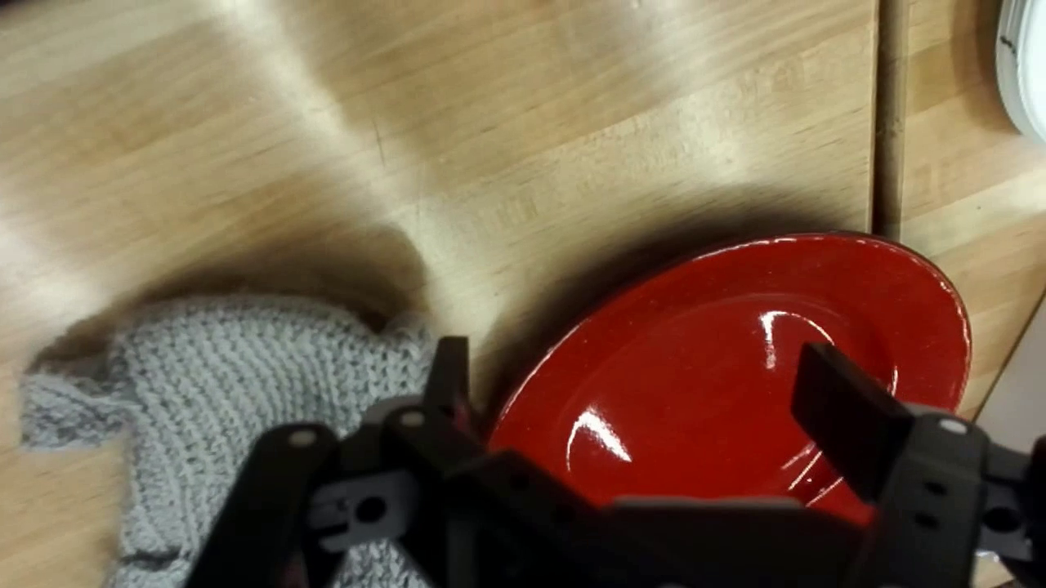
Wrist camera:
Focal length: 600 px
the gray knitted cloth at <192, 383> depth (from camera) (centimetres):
21.2
